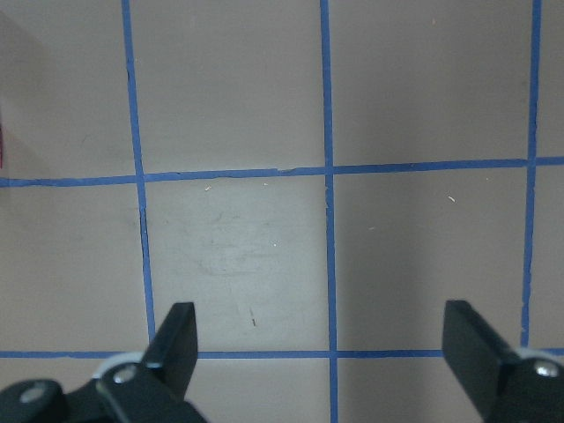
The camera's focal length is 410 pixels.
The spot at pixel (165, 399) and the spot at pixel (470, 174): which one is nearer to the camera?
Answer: Going with the spot at pixel (165, 399).
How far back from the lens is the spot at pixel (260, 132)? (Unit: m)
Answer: It's 0.505 m away.
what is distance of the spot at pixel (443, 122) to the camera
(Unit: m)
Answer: That's 0.488 m.
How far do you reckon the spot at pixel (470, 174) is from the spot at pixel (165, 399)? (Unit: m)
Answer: 0.482 m
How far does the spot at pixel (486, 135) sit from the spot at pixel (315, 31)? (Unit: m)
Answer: I get 0.236 m.
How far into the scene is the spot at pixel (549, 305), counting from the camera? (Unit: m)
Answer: Around 0.506 m.
